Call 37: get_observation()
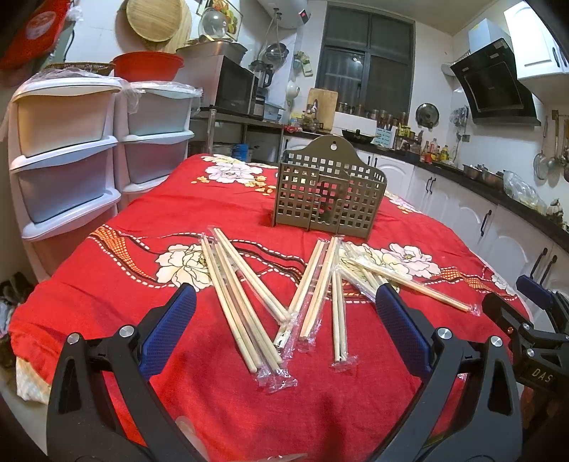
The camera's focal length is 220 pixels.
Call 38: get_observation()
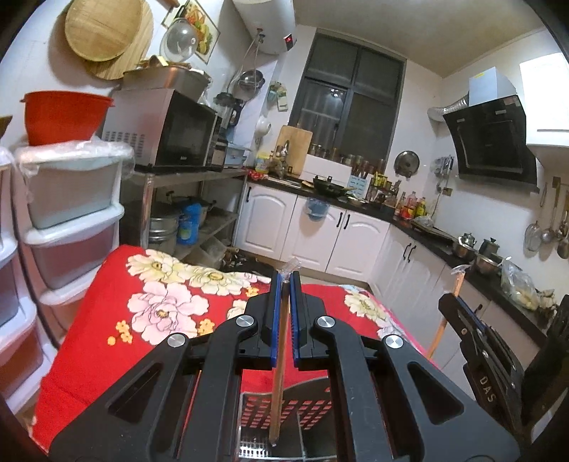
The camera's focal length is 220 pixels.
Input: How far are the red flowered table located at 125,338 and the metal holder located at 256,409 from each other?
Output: It's about 259 mm.
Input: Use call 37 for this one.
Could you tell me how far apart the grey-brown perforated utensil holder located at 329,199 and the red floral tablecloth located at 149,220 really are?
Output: I'd say 298 mm.
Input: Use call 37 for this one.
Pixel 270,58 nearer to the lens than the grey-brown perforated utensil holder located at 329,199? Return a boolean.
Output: false
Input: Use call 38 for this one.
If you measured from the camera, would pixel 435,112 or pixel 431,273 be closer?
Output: Pixel 431,273 is the nearer one.
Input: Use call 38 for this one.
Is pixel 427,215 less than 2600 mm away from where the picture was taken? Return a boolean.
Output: true
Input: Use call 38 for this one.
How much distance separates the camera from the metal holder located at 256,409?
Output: Approximately 177 mm.
